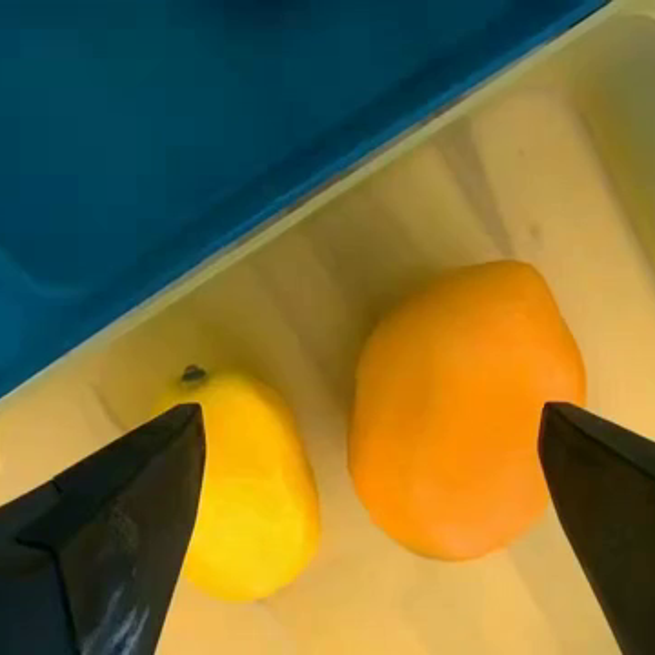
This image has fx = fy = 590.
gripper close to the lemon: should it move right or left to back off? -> right
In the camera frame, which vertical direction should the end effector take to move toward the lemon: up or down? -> down
